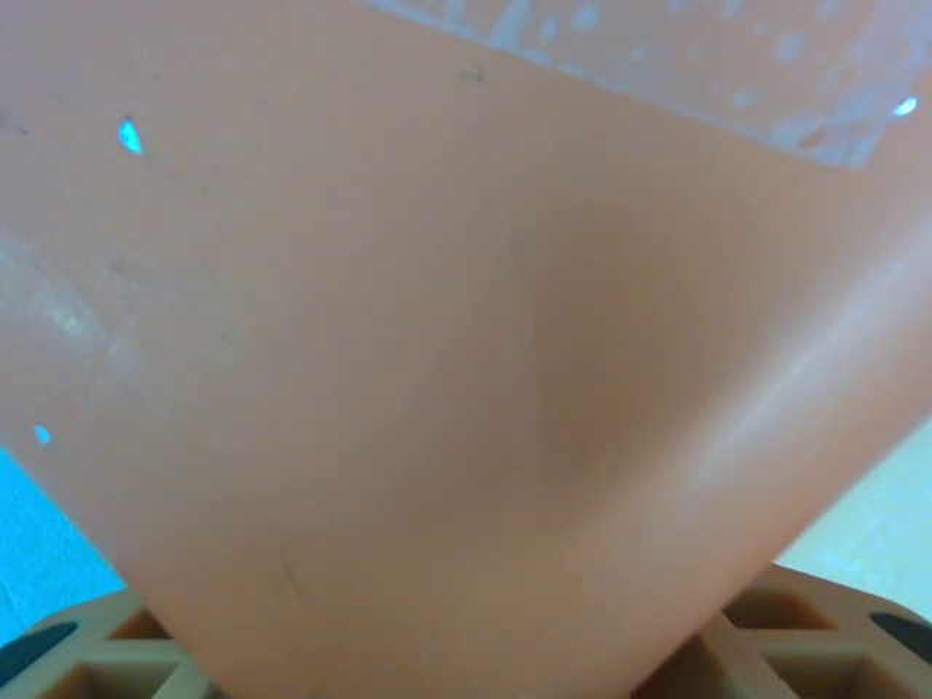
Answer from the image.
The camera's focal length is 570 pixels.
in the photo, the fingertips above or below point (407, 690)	above
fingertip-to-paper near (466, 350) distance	0.060 m
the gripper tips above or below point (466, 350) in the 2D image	below
